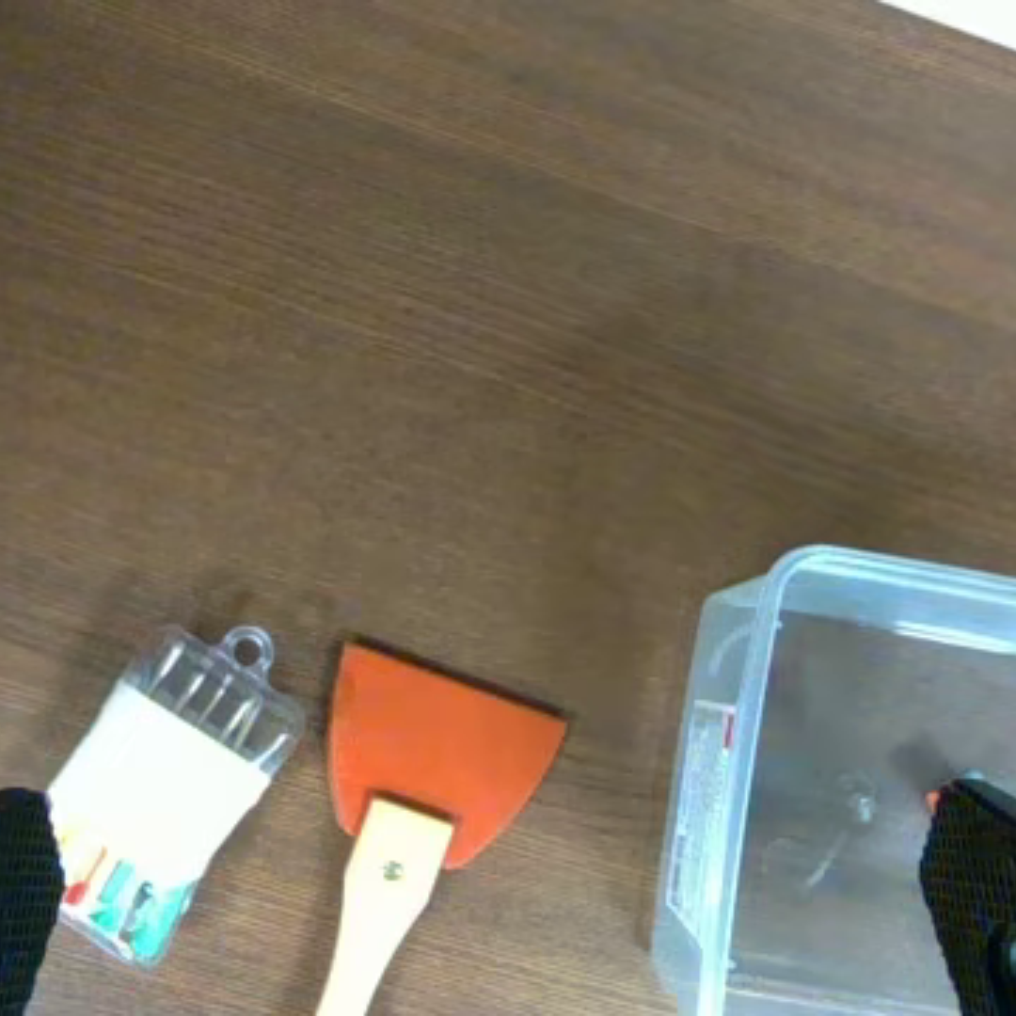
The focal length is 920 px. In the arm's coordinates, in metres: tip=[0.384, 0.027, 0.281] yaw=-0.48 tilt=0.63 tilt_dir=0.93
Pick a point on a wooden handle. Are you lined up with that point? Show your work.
Wooden handle: at (399, 850)
Where the gripper would land if lowered straight down: (417, 706)
Error right in the image ~ -0.006 m
Error up in the image ~ -0.055 m
Image right, in the arm's axes = (cos(yaw), sin(yaw)) = (cos(-0.48), sin(-0.48)) = (0.887, -0.462)
Image up, in the arm's axes = (-sin(yaw), cos(yaw)) = (0.462, 0.887)
Move = error right * image right + error up * image up = -0.006 * (0.887, -0.462) + (-0.055) * (0.462, 0.887) = (-0.031, -0.046) m
Target = tip + move = (0.384, 0.027) + (-0.031, -0.046) = (0.353, -0.019) m
Distance to move = sqrt((-0.031)**2 + (-0.046)**2) = 0.055 m
Lined up (within 0.02 m)? 0.055 >= 0.02, so no
